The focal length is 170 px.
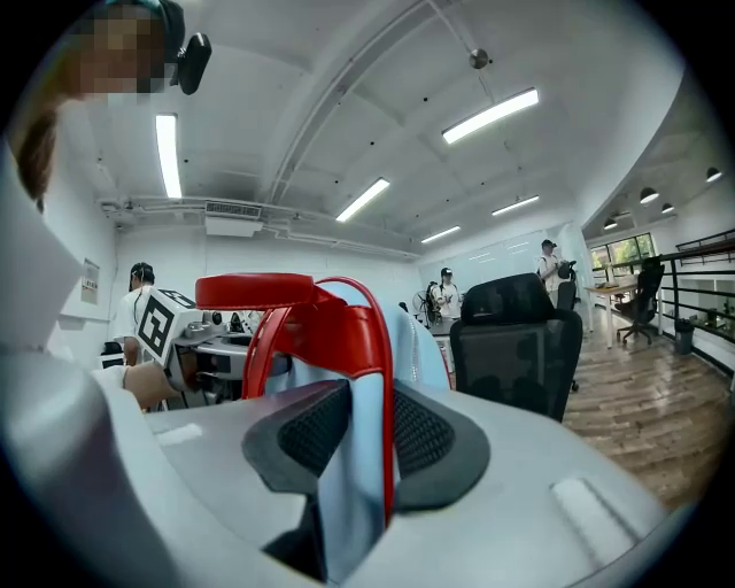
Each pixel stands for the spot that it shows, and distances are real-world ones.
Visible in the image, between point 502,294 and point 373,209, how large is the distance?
429.9 centimetres

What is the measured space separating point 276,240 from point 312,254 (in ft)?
2.913

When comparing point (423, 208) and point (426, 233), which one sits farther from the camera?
point (426, 233)

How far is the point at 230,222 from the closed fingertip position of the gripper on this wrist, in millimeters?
3209

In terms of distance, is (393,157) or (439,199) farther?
(439,199)

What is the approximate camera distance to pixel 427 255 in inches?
235.29

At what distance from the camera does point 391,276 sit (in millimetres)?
5505

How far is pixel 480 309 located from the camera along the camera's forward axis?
61.0cm

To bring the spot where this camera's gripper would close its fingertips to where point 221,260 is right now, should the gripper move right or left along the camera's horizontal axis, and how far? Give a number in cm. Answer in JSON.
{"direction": "left", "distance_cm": 270.7}

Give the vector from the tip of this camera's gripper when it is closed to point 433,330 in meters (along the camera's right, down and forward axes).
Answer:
(0.746, 0.333, 1.739)

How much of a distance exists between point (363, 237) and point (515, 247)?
14.248 ft

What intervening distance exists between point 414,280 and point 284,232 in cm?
469.8

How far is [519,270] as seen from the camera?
3.907 m

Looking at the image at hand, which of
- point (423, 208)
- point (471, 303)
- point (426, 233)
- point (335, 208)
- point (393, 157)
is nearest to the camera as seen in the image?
point (471, 303)

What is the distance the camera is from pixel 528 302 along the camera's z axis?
458 mm

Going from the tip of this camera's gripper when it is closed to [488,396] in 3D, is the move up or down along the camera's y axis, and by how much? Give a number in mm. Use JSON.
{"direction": "down", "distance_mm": 348}

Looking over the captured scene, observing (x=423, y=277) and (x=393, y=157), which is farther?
(x=423, y=277)

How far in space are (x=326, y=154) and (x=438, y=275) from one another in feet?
16.035

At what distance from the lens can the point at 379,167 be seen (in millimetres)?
2761

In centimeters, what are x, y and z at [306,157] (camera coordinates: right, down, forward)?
(-96.7, -217.8, 222.7)

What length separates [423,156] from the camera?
258.8 centimetres

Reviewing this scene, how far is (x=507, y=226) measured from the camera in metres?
4.039

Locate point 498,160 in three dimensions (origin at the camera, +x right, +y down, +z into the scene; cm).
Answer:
(279.8, -288.4, 258.2)

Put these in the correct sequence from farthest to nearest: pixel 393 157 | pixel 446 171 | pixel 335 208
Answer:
pixel 335 208 > pixel 446 171 > pixel 393 157

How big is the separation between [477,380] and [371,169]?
11.451ft

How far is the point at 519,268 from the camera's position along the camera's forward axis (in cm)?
390.5

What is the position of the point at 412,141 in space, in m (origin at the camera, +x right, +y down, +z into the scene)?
(0.742, -2.515, 2.231)
